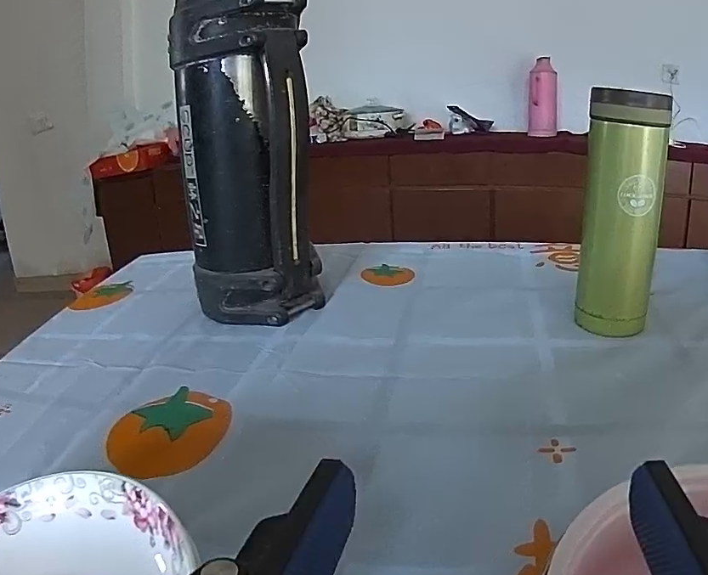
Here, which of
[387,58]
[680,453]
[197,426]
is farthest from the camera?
[387,58]

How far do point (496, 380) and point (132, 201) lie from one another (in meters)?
2.50

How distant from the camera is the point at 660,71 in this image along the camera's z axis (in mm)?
1944

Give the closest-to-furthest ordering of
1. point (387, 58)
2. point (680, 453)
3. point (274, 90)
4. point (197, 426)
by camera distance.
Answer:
point (680, 453), point (197, 426), point (274, 90), point (387, 58)

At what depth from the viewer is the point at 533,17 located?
2043 millimetres

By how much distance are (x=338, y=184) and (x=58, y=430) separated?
194.9 centimetres

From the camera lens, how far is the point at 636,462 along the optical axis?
228mm

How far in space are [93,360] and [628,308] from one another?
444 millimetres

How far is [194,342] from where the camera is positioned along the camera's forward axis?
1.404 feet

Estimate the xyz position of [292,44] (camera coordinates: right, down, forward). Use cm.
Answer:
(-5.6, -18.5, 37.1)

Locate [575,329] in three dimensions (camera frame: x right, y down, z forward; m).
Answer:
(0.169, 0.032, 0.374)

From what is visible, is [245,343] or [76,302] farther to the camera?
[76,302]

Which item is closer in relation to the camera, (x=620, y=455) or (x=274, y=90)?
(x=620, y=455)

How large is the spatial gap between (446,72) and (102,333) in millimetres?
2150

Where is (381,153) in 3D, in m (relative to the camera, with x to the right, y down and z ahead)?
(0.095, -0.548, 2.100)

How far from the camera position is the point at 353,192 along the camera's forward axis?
2.19 metres

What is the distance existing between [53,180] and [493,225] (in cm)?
285.8

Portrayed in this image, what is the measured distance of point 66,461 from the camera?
0.29 meters

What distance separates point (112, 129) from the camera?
2762 mm

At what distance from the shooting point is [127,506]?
19.1cm

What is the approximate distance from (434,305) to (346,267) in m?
0.14

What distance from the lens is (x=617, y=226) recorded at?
332 mm
